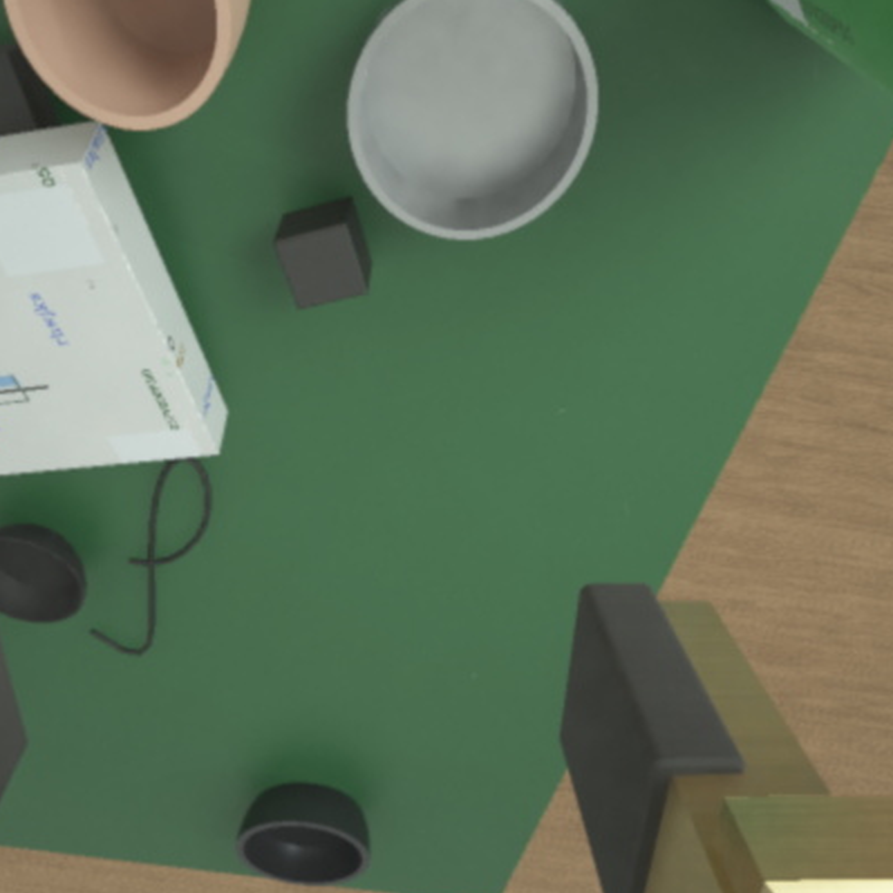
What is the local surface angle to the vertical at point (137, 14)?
Around 90°.
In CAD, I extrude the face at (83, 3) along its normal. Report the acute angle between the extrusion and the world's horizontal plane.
Around 6°.
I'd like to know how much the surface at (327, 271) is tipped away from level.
Around 0°.
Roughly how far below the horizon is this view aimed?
Around 53°.
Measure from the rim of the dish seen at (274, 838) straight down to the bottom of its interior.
Around 2.3 cm.
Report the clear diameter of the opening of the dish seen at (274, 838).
Around 7.8 cm.
